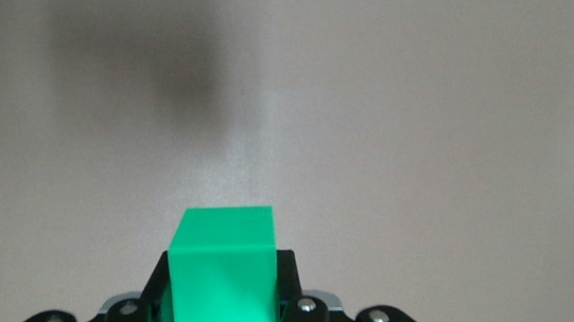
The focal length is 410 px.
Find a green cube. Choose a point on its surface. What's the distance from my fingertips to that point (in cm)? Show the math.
Where the fingertips would meet: pixel (228, 271), depth ≈ 16.4 cm
Green cube: pixel (223, 248), depth ≈ 13.1 cm
Ahead = object depth − fingertip depth = 13.1 − 16.4 = -3.3 cm
Right of the fingertips ≈ 0.1 cm
Down from the fingertips ≈ -1.9 cm
Total distance = √(ahead² + right² + down²) = √((-3.3)² + 0.1² + (-1.9)²) = 3.8 cm
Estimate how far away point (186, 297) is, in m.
0.131
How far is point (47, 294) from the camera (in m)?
0.288
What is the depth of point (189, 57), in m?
0.287
